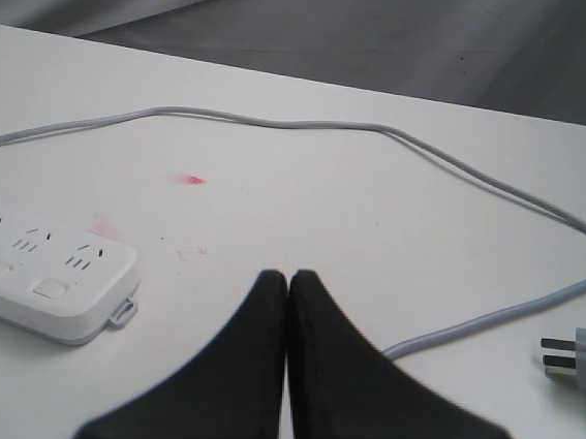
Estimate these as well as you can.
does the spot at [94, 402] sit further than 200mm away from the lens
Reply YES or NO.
YES
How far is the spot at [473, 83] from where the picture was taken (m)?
It's roughly 1.113m from the lens.
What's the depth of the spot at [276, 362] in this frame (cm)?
That's 8.0cm.
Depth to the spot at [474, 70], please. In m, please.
1.099m.
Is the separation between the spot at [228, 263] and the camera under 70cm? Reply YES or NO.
YES
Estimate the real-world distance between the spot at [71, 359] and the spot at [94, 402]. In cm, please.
roughly 3.5cm
